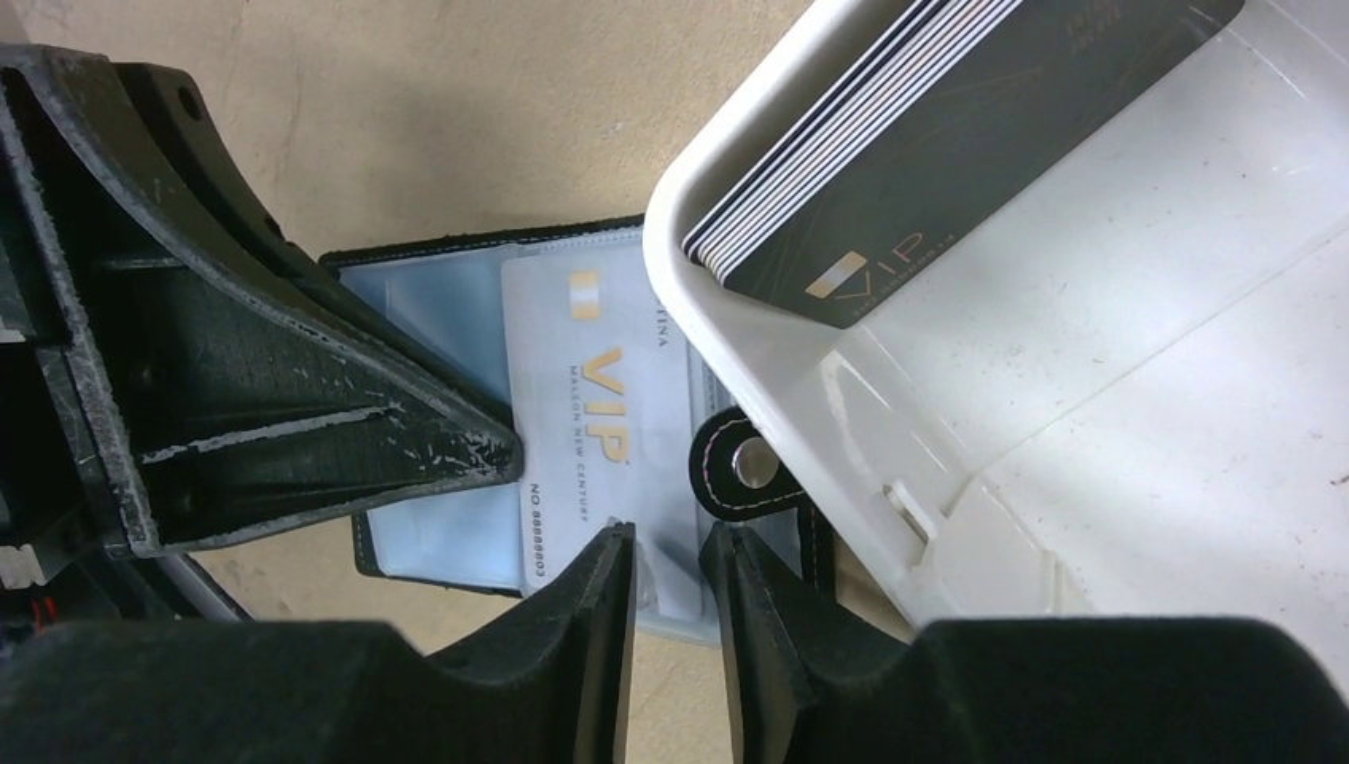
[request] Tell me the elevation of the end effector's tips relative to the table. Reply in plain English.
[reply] The drop is 0.033 m.
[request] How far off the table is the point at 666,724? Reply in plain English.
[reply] It's 0.000 m up.
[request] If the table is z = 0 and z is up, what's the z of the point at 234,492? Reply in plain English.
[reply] It's 0.070 m up.
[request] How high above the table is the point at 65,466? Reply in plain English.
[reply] It's 0.094 m up.
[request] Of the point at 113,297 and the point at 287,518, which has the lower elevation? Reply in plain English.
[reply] The point at 287,518 is lower.
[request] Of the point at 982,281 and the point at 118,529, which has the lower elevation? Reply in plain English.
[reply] It's the point at 982,281.
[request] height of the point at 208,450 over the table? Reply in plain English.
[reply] It's 0.076 m up.
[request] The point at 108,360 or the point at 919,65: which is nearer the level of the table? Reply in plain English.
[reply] It's the point at 919,65.
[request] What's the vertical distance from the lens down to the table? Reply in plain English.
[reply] The camera is at 0.156 m.
